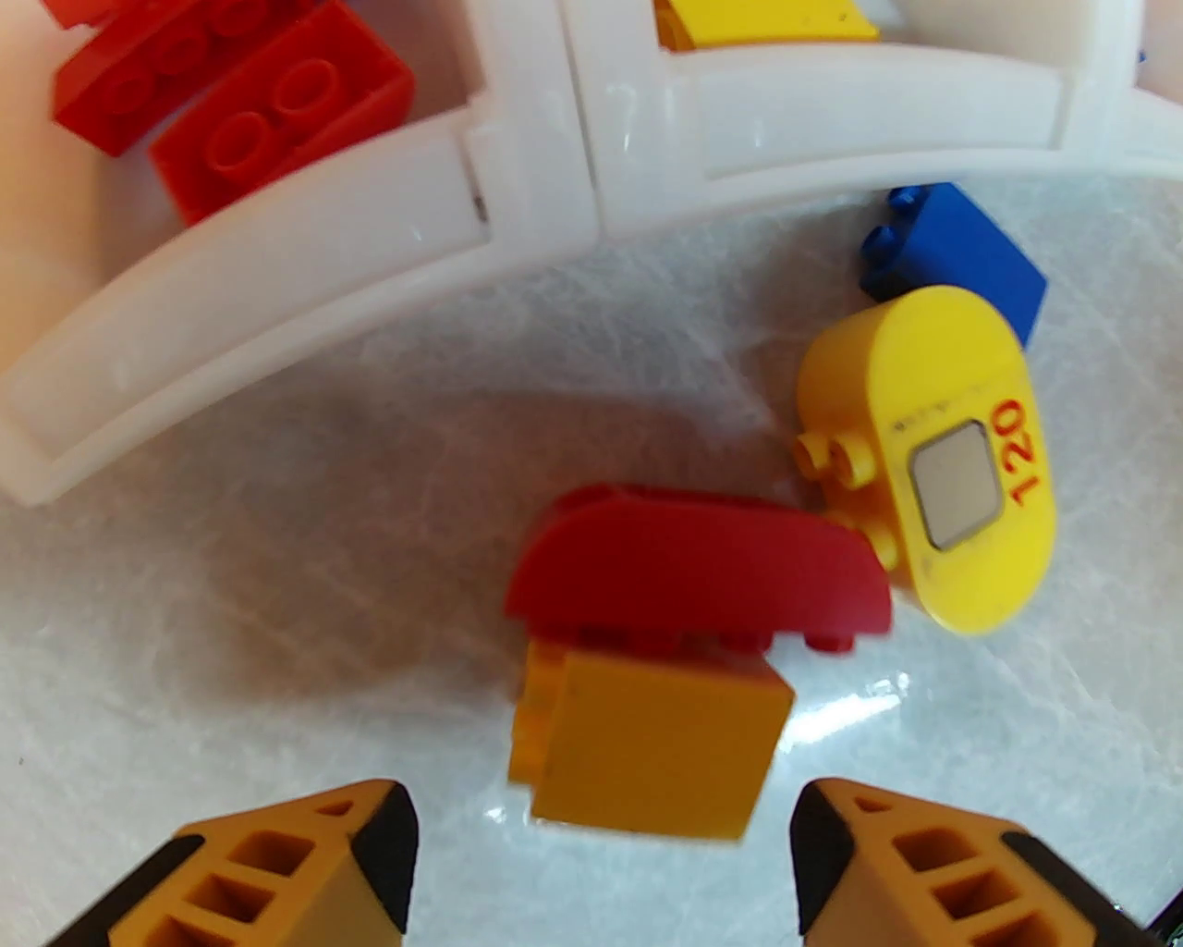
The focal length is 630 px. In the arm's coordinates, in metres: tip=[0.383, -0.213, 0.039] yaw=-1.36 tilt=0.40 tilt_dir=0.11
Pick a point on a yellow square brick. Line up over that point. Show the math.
Yellow square brick: at (652, 740)
Where the gripper would land: (555, 782)
Error right in the picture ≈ 0.015 m
Error up in the picture ≈ 0.007 m
Picture right, in the arm's axes = (cos(yaw), sin(yaw)) = (cos(-1.36), sin(-1.36)) = (0.209, -0.978)
Picture up, in the arm's axes = (-sin(yaw), cos(yaw)) = (0.978, 0.209)
Move = error right × picture right + error up × picture up = 0.015 × (0.209, -0.978) + 0.007 × (0.978, 0.209) = (0.010, -0.013) m
Goal = tip + move = (0.383, -0.213) + (0.010, -0.013) = (0.393, -0.226) m
Length of the move = √(0.010² + (-0.013)²) = 0.016 m
Lined up already (within 0.02 m)? 0.016 < 0.02, so yes
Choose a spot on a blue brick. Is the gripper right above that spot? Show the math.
Blue brick: at (961, 250)
Where the gripper would land: (555, 782)
Error right in the picture ≈ 0.083 m
Error up in the picture ≈ 0.097 m
Picture right, in the arm's axes = (cos(yaw), sin(yaw)) = (cos(-1.36), sin(-1.36)) = (0.209, -0.978)
Picture up, in the arm's axes = (-sin(yaw), cos(yaw)) = (0.978, 0.209)
Move = error right × picture right + error up × picture up = 0.083 × (0.209, -0.978) + 0.097 × (0.978, 0.209) = (0.112, -0.061) m
Goal = tip + move = (0.383, -0.213) + (0.112, -0.061) = (0.495, -0.274) m
Length of the move = √(0.112² + (-0.061)²) = 0.128 m
Lined up (within 0.02 m)? 0.128 ≥ 0.02, so no
